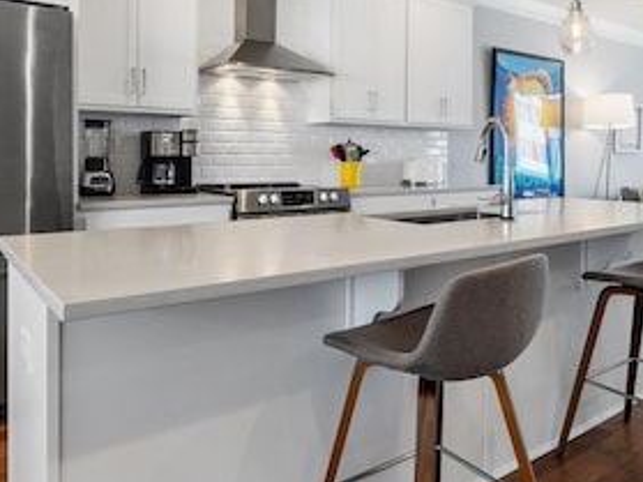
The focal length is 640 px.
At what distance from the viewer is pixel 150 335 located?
4.93 feet

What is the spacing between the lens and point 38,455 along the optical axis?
5.03ft

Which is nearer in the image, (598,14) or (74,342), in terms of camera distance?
(74,342)

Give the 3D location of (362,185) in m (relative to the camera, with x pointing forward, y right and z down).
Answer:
(4.75, 0.33, -0.43)

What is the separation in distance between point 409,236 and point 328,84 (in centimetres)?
253

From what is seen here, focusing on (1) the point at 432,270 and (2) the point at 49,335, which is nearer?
(2) the point at 49,335

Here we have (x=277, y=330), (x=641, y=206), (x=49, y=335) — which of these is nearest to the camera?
(x=49, y=335)

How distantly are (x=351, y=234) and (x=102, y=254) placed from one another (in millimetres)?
706

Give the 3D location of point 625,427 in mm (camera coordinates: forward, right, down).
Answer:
(2646, 1270, 761)

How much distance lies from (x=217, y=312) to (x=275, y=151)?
9.42ft

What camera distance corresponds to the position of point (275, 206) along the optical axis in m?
3.57

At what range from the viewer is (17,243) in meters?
1.85

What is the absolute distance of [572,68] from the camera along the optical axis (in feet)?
20.3

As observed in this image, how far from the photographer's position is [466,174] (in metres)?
5.39

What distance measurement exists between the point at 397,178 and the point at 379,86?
33.4 inches

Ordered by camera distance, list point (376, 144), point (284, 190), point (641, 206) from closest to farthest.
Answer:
1. point (641, 206)
2. point (284, 190)
3. point (376, 144)

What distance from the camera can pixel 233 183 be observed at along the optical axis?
417 cm

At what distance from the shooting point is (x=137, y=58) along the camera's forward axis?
136 inches

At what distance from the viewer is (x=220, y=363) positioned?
161 centimetres

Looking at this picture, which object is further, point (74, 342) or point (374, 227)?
point (374, 227)

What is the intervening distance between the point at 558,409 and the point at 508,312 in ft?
4.13

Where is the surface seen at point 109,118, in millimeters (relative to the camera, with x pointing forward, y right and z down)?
(3748, -1167, -711)

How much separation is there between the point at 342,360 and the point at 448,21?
3.68m
